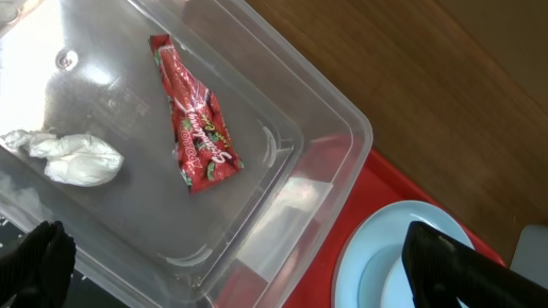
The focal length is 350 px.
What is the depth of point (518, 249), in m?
0.415
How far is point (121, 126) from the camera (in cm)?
29.0
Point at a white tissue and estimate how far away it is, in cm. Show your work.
Location: (83, 159)
Edges: (60, 181), (63, 137)
Apparent size = √((63 - 60)² + (181 - 137)²) = 44 px
True size ≈ 3.2 cm
Depth = focal length · true size / apparent size = 350 · 3.2 / 44 = 25.5 cm
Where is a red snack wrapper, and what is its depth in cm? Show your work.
Location: (209, 158)
Edges: (159, 35), (217, 183)
Apparent size = √((217 - 159)² + (183 - 35)²) = 159 px
True size ≈ 13.6 cm
Depth = focal length · true size / apparent size = 350 · 13.6 / 159 = 29.9 cm
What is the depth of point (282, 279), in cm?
21.6
